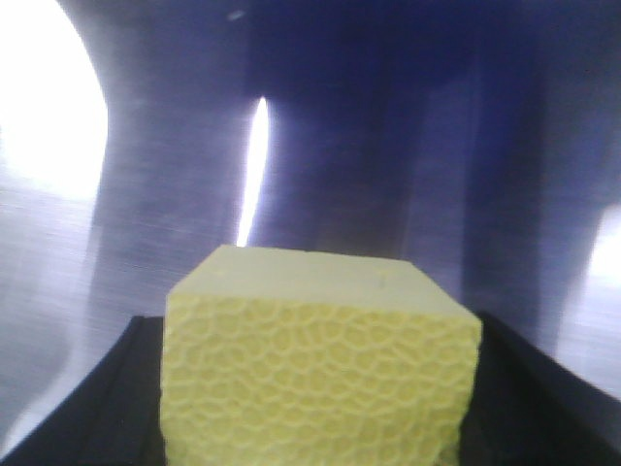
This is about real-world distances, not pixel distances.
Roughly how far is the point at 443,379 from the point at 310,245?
148 mm

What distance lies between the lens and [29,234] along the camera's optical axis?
231 millimetres

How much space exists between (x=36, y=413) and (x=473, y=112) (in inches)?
9.75

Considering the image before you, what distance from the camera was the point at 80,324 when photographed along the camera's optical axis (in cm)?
23.5

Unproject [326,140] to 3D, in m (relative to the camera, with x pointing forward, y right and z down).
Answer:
(0.232, 0.008, -0.037)

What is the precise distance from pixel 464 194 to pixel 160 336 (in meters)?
0.163

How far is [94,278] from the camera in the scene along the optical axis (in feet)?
0.777

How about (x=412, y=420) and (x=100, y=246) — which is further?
(x=100, y=246)

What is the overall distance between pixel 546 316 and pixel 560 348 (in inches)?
0.57

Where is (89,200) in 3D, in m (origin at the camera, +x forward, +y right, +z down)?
(0.234, -0.107, -0.008)

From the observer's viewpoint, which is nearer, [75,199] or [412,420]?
[412,420]

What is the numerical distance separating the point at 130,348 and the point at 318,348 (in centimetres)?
3.9

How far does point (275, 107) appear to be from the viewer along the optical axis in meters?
0.234

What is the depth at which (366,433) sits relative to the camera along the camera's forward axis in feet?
0.281

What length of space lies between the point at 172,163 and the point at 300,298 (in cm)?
16.8

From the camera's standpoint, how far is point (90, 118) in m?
0.236

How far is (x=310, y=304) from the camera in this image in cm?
8.4

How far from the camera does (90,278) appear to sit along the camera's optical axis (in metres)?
0.237

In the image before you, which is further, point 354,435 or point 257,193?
point 257,193

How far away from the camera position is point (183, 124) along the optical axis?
0.772 ft

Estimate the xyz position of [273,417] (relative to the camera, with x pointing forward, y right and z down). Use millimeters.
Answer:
(85, -7, 36)
